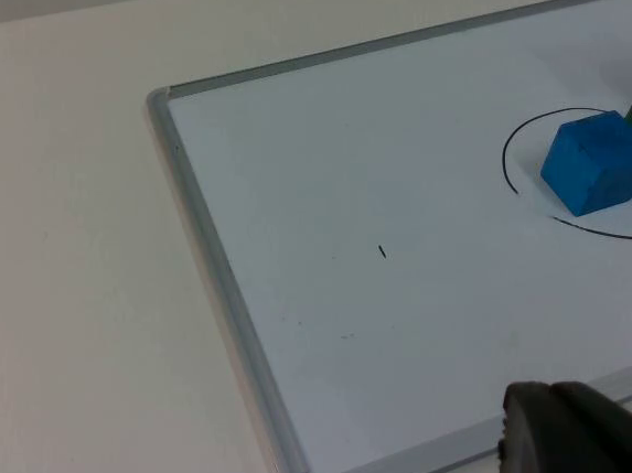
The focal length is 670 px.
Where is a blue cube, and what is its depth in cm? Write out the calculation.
Pixel: (590, 162)
Endpoints: (577, 120), (602, 208)
Span in pixels = √((602 - 577)² + (208 - 120)²) = 91 px
Real span ≈ 6.7 cm
Distance from the camera = focal length × real span / span in pixels = 670 × 6.7 / 91 = 49.3 cm
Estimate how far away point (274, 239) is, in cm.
49.2
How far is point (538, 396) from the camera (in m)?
0.11
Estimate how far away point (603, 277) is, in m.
0.47
